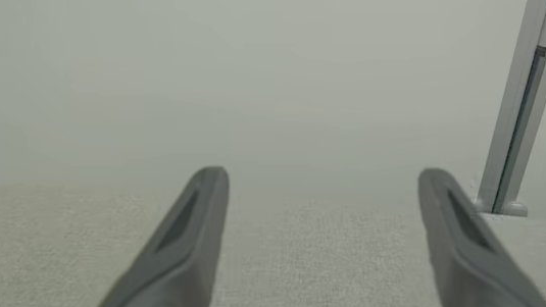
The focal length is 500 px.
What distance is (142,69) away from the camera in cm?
76.3

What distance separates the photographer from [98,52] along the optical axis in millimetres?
763

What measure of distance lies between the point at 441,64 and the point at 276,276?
46.3 centimetres

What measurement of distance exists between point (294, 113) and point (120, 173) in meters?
0.300

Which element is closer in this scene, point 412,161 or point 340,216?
point 340,216

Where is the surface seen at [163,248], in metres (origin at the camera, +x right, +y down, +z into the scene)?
(-0.017, 0.016, 0.084)

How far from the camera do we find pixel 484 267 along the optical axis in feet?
0.242

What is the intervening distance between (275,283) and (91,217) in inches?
7.09

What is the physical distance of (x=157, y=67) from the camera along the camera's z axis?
0.758 meters

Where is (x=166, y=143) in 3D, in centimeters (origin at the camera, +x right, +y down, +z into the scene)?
(-16.2, -1.5, 80.5)

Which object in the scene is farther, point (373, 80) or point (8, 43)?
point (8, 43)

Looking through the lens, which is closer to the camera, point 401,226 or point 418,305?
point 418,305

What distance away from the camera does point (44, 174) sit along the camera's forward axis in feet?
2.820

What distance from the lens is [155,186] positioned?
2.744 ft

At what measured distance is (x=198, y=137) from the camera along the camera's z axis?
31.21 inches

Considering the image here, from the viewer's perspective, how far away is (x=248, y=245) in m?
0.402

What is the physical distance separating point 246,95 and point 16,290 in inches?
18.16

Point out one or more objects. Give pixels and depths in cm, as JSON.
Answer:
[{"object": "wall", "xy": [198, 0], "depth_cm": 71.1}]
